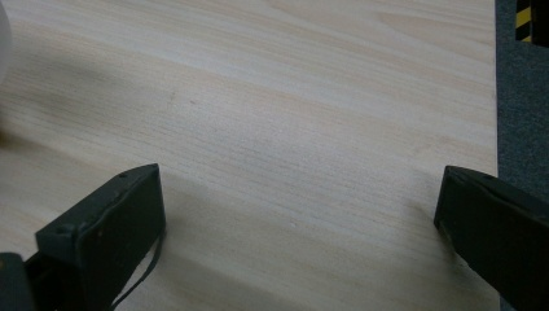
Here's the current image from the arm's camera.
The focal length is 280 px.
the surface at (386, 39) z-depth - 14.7 centimetres
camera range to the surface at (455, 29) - 15.0 centimetres
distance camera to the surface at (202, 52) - 14.2 centimetres
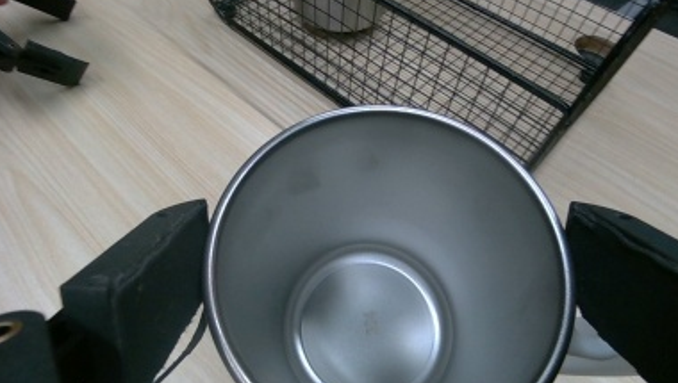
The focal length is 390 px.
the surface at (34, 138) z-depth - 28.3 centimetres
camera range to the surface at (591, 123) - 31.6 centimetres
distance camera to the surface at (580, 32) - 38.9 centimetres
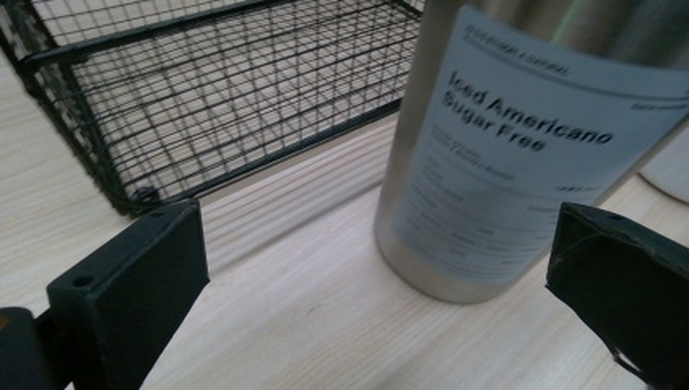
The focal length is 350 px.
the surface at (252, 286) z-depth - 18.2 centimetres
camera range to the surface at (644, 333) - 6.8 centimetres
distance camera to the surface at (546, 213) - 12.4 centimetres
